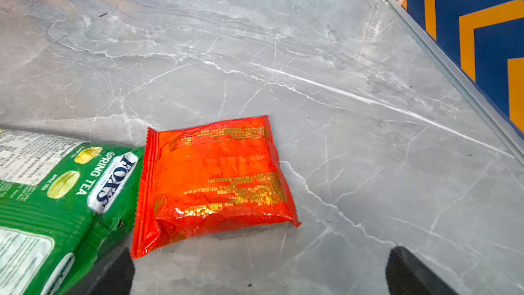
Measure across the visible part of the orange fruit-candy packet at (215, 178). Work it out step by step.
Actual size ~ 9.2 cm
Edge pixels: (139, 193), (279, 166)
Apparent size = sqrt((279 - 139)**2 + (193 - 166)**2) = 143 px
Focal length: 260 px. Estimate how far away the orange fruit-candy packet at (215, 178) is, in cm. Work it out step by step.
Depth = focal length * actual size / apparent size = 260 * 9.2 / 143 = 16.7 cm
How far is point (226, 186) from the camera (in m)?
0.162
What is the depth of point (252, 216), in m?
0.155
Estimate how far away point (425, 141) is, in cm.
21.2
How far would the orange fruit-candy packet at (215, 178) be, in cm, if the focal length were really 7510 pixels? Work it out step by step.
Depth = focal length * actual size / apparent size = 7510 * 9.2 / 143 = 483.2 cm
